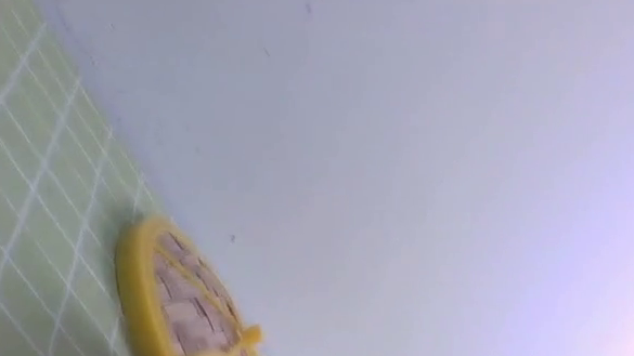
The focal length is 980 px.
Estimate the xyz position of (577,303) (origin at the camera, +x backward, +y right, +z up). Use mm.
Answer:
(-860, 223, -109)

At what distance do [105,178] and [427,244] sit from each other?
0.28 m

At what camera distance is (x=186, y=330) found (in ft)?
2.06

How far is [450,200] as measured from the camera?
807 mm

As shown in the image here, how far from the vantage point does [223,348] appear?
661 millimetres

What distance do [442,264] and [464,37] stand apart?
20.0 cm

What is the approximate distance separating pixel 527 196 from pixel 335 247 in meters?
0.16

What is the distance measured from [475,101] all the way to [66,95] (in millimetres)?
307

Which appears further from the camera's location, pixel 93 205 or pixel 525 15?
pixel 525 15

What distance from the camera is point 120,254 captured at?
63.2cm

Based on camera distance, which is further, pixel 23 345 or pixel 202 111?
pixel 202 111

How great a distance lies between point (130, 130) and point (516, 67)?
29.8 centimetres

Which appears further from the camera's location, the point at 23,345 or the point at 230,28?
the point at 230,28

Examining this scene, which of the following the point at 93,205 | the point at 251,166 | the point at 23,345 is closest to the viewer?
the point at 23,345

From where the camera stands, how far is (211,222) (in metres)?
0.81

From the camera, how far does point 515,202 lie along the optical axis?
0.81 metres

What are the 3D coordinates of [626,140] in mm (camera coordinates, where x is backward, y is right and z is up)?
(-785, 238, 28)

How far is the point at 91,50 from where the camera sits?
29.11 inches

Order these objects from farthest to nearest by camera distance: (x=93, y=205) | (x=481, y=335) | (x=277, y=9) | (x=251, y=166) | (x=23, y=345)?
(x=481, y=335) → (x=251, y=166) → (x=277, y=9) → (x=93, y=205) → (x=23, y=345)

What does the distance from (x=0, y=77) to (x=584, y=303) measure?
52.9cm

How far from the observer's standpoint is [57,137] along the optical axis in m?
0.64

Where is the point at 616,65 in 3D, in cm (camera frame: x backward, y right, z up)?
(-75.6, 21.9, 8.2)

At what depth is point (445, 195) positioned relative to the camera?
805 mm
